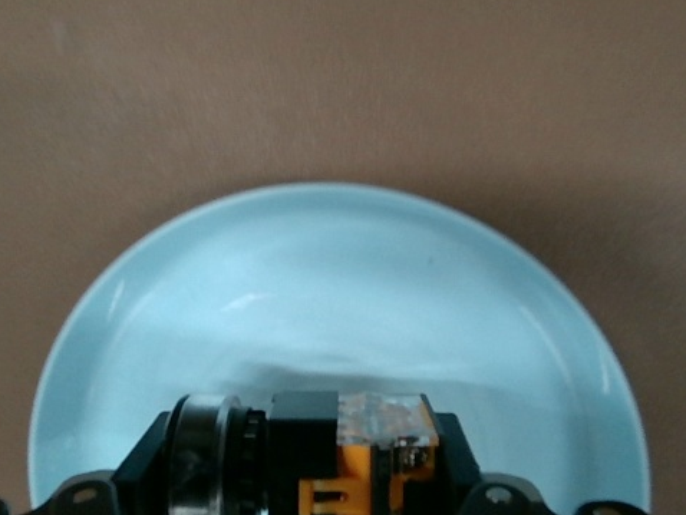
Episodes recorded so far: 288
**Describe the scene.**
A light blue, glossy round dish rests on a plain brown surface. Black and orange gripper parts cover the bottom edge of the view, hiding the lower part of the dish.

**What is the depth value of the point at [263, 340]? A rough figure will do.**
17 cm.

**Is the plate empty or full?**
The visible part of the plate is empty.

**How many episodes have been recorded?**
288 episodes

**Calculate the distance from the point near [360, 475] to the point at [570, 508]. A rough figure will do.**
8 cm.

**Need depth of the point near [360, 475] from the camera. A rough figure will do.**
13 cm.

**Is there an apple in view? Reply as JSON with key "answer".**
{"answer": "no"}

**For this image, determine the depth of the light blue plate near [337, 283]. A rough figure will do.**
17 cm.

